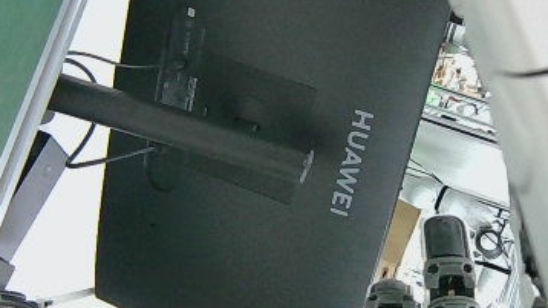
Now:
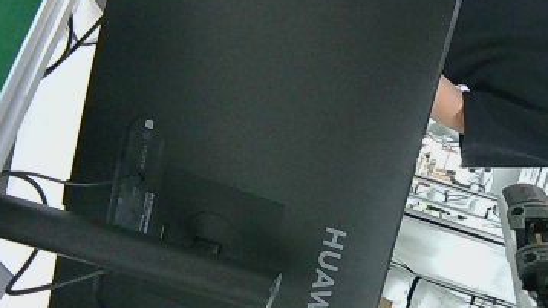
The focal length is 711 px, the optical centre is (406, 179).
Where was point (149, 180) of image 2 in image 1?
[191, 64]
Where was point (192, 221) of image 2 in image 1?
[231, 103]
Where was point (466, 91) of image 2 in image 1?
out of view
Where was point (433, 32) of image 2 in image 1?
out of view
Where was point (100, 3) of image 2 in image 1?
out of view
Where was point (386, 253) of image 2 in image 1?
[408, 133]
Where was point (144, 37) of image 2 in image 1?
out of view
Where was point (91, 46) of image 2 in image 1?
out of view
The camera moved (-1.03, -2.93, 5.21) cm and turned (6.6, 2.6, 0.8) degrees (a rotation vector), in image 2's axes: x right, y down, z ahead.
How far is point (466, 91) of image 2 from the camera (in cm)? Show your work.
Match in image 1: out of view, so can't triangulate
Estimated depth: about 143.6 cm
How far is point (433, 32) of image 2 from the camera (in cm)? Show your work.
Match in image 1: out of view, so can't triangulate
Estimated depth: about 57.9 cm
